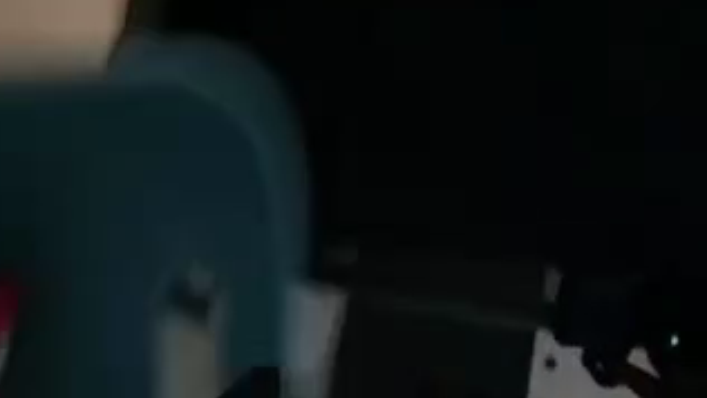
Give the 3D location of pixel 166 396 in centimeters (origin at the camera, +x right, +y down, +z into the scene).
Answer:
(-5.0, 5.3, 18.5)

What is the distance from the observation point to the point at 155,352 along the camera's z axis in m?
0.186

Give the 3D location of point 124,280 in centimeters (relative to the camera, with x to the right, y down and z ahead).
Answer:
(-6.0, 2.1, 18.5)

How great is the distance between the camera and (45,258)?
18.8 centimetres

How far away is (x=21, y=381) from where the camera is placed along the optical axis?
0.198 m

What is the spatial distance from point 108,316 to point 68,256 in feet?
0.063

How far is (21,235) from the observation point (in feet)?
0.617

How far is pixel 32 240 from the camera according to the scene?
18.8cm

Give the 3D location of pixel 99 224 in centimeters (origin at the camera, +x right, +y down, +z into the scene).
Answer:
(-6.5, 0.7, 18.1)

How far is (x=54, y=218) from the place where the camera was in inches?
7.22

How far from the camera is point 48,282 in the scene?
0.190 meters

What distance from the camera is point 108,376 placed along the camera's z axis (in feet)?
0.623

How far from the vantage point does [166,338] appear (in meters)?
0.185
